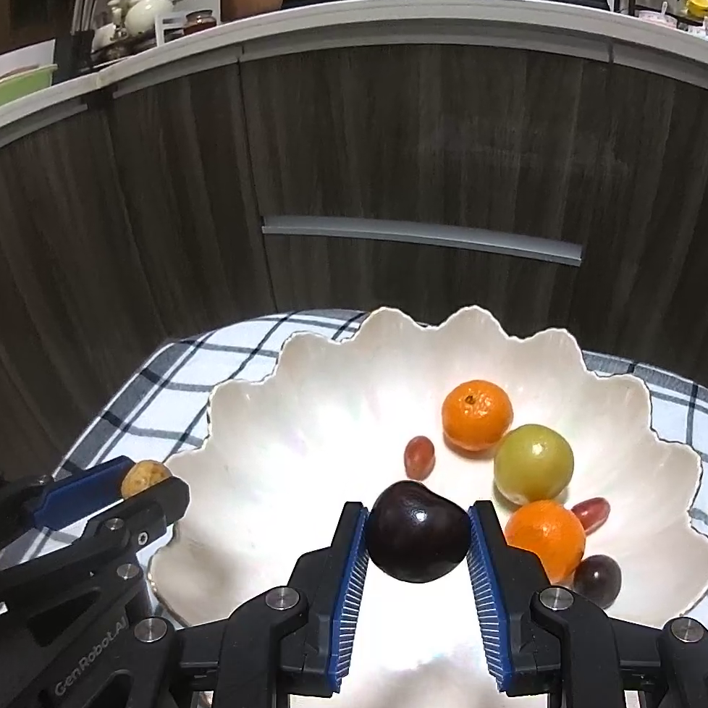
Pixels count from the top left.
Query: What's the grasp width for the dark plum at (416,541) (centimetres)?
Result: Roughly 2.7 centimetres
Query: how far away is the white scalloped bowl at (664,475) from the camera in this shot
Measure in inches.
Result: Roughly 8.7 inches
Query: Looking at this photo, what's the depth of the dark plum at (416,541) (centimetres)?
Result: Roughly 10.4 centimetres
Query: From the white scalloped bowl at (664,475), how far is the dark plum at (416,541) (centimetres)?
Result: Roughly 18.2 centimetres
